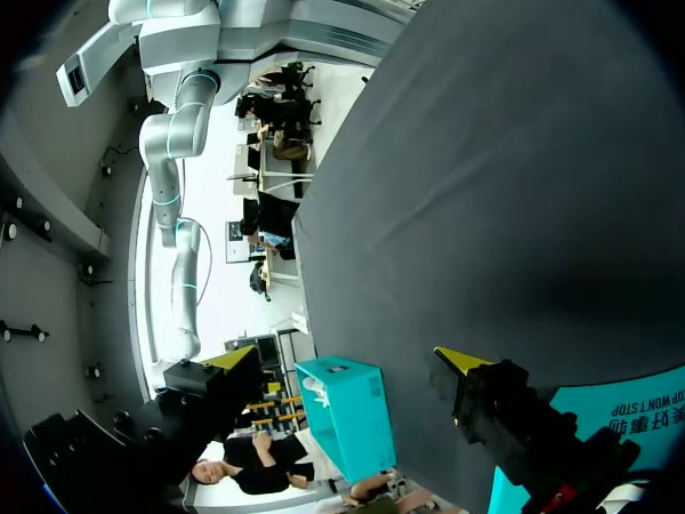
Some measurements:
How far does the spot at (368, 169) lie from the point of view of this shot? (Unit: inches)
20.3 inches
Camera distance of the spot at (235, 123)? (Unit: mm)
3560 millimeters
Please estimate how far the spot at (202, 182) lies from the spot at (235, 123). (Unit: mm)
1335 millimeters
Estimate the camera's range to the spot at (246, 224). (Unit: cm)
217.7 centimeters
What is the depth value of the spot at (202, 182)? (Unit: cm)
313.0 centimeters
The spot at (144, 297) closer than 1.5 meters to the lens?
No
